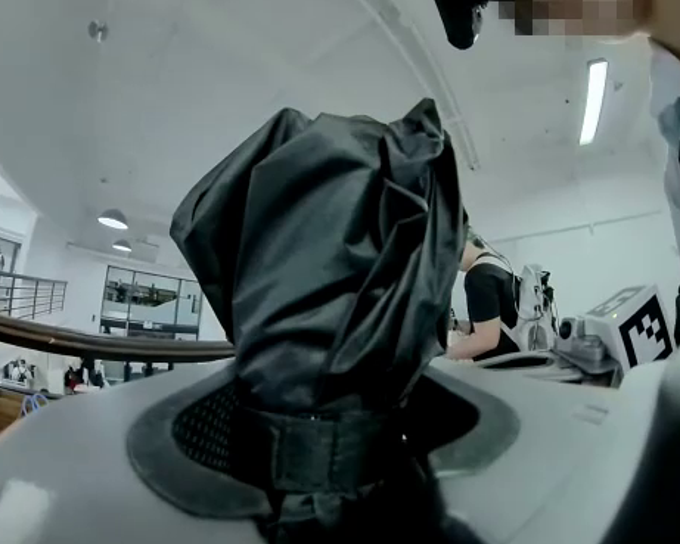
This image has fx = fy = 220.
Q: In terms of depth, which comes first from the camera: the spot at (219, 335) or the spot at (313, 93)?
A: The spot at (313, 93)
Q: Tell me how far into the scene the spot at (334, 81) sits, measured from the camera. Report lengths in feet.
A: 6.9 ft
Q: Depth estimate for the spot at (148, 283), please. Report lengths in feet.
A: 16.5 ft
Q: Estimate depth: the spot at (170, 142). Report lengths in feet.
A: 8.9 ft
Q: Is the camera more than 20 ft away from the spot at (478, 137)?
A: No
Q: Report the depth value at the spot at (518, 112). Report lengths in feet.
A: 7.1 ft
